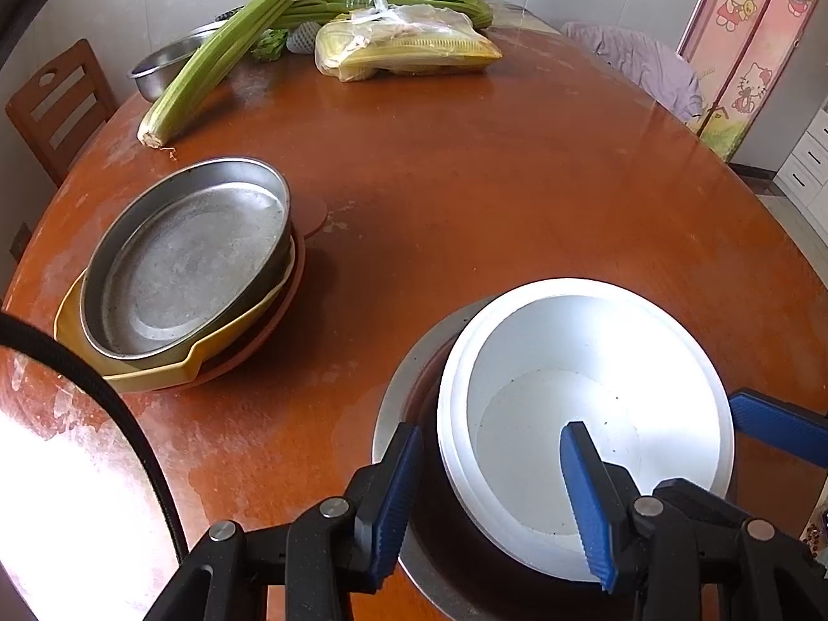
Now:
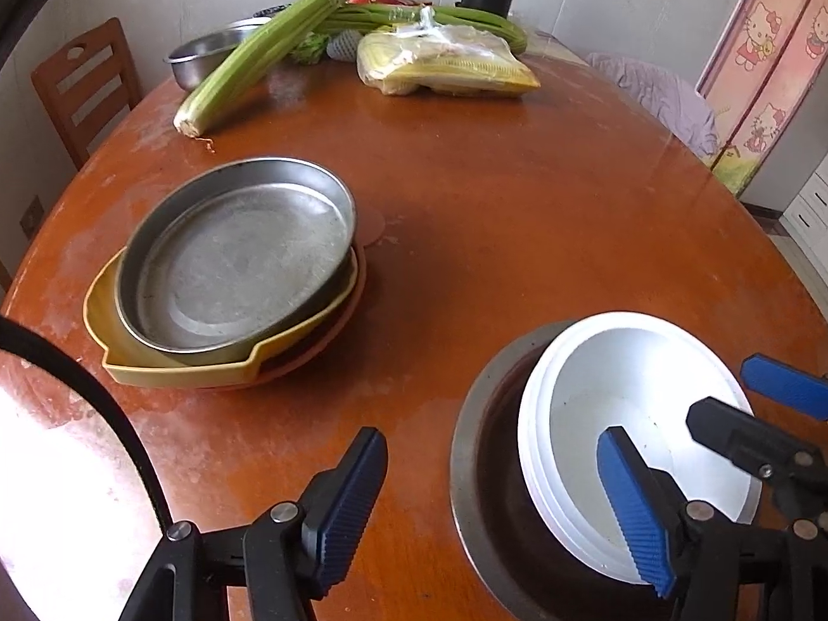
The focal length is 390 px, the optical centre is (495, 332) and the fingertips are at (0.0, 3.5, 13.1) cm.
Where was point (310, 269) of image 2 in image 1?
[253, 265]
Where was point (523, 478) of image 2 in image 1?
[444, 466]
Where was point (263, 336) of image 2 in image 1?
[201, 335]
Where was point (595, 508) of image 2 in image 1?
[530, 500]
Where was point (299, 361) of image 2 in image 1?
[241, 356]
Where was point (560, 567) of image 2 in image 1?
[495, 560]
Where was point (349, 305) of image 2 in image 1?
[286, 296]
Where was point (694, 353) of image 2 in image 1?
[649, 317]
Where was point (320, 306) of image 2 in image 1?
[256, 300]
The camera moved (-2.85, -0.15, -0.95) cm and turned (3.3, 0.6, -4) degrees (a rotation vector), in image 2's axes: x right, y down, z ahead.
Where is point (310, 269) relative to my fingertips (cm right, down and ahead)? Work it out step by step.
Same point in image 1: (253, 265)
Lens distortion: too large to triangulate
Estimated depth ≈ 17.6 cm
Right of the camera ≈ -9.1 cm
Down from the camera ≈ -3.1 cm
Offset = (right, down, depth) - fingertips = (-9.1, -3.1, 17.6) - (0.0, 3.5, 13.1) = (-9.1, -6.6, 4.5) cm
Between the fingers? no
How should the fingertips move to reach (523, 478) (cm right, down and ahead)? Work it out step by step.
Same point in image 1: (444, 466)
Lens distortion: small
Corrected for the turn = (444, 466) rotated by (-3.3, -0.6, 4) degrees = (428, 488)
Disparity in x = 428 - 523 = -95 px
Pixels from centre = 428 - 495 = -67 px
Depth = (focal length * move right - pixels from centre * move ahead) / disparity = (390 * (-2.85) - (-67) * (-0.95)) / (-95) = (-1111.5 - 63.65) / (-95) = -1175.15 / (-95) = 12.4 cm
Right of the camera ≈ 0.9 cm
Down from the camera ≈ 4.9 cm
Offset = (right, down, depth) - fingertips = (0.9, 4.9, 12.4) - (0.0, 3.5, 13.1) = (0.9, 1.4, -0.7) cm
Between the fingers? maybe
